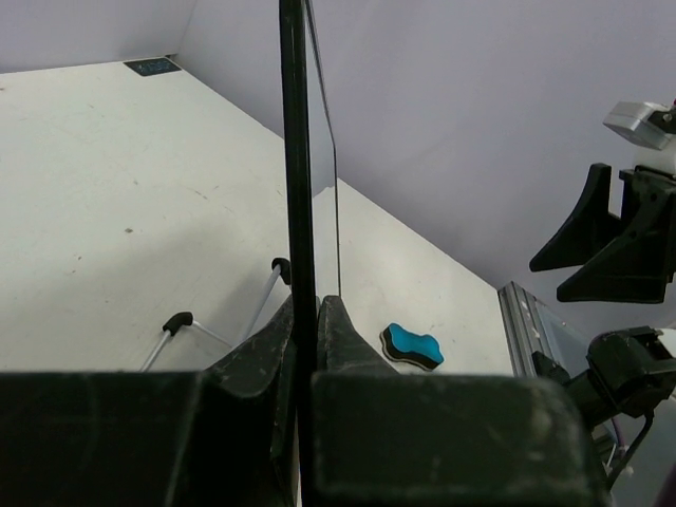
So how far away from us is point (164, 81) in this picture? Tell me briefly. Estimated at 23.1 inches.
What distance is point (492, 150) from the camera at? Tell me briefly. It's about 27.3 inches away.
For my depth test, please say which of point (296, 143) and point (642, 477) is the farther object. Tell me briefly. Point (642, 477) lies farther out.
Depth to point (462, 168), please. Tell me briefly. I'd say 28.3 inches.
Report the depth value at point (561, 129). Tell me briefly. Approximately 25.9 inches.
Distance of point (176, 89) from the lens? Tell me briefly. Estimated at 23.3 inches.
